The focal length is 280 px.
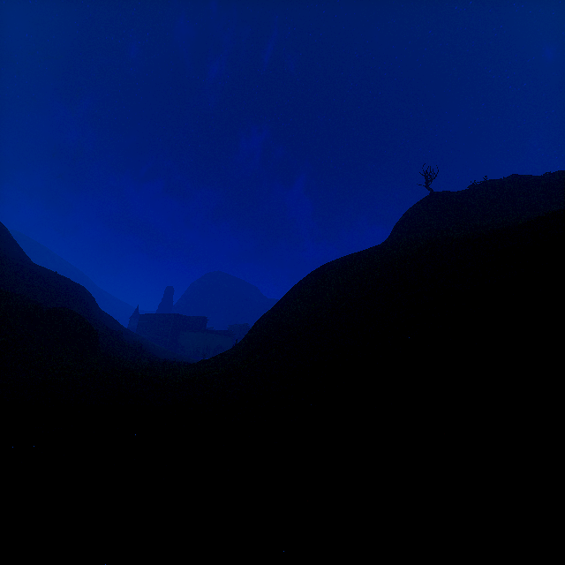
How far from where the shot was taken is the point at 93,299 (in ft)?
152

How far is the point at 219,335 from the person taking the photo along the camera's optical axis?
74250mm

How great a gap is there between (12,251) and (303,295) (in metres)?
47.4

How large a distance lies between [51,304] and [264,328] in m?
27.4

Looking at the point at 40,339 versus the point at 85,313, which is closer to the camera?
the point at 40,339

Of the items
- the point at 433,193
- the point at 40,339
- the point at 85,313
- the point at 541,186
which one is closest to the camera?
the point at 40,339

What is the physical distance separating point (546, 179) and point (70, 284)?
5727cm

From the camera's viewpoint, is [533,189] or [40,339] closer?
[40,339]

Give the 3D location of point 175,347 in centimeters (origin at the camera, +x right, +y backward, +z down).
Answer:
(-2890, -7612, 1748)

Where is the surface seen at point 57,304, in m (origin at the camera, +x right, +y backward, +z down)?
(-26.42, -33.22, 2.54)

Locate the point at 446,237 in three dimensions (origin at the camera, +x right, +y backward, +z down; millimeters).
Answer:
(9710, -16750, -2643)

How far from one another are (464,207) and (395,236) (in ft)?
21.5

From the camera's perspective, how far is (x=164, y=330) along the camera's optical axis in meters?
76.4

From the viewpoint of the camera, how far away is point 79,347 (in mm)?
19188

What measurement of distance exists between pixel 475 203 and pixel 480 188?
3.52 meters

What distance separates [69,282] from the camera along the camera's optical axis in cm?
4075

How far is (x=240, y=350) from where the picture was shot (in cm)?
2012

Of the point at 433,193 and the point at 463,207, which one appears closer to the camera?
the point at 463,207

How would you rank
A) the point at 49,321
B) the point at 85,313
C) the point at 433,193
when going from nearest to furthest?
1. the point at 49,321
2. the point at 433,193
3. the point at 85,313

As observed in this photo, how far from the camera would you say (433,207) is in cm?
2917

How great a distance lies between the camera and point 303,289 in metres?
23.4

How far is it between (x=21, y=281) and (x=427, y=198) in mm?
46489

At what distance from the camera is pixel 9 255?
3906 centimetres
